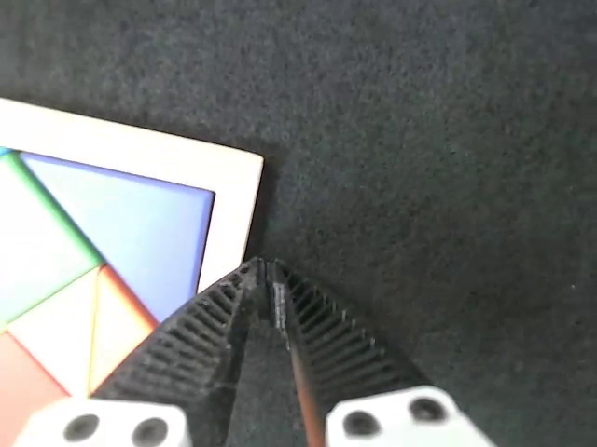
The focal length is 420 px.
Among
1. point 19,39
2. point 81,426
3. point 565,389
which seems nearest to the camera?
point 81,426

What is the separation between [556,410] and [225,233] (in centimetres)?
12.0

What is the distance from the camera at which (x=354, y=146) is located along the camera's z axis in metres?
0.113

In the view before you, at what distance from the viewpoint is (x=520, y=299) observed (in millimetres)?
125

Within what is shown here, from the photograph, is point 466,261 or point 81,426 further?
point 466,261

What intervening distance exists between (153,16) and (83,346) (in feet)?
0.309

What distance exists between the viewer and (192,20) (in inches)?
4.11

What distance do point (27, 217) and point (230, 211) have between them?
55 mm

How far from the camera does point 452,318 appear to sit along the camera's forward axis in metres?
0.127

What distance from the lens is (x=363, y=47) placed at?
0.106m

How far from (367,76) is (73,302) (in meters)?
0.102

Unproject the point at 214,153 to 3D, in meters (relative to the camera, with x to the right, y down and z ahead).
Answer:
(-0.020, -0.016, 0.108)

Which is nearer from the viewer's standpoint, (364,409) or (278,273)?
(364,409)

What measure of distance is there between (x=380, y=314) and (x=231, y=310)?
47 mm

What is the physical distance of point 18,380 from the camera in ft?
0.421

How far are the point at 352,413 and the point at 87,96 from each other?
0.098 metres

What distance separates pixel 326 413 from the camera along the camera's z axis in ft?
0.259

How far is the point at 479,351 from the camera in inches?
5.11

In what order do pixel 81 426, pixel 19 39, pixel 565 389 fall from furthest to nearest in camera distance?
pixel 565 389
pixel 19 39
pixel 81 426

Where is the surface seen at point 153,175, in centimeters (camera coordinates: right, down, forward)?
(-3.6, -1.1, 11.0)

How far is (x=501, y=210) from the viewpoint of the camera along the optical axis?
0.118 meters

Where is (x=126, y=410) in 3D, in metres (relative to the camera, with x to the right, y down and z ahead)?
(-0.030, 0.034, 0.076)

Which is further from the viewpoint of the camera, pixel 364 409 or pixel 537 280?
pixel 537 280
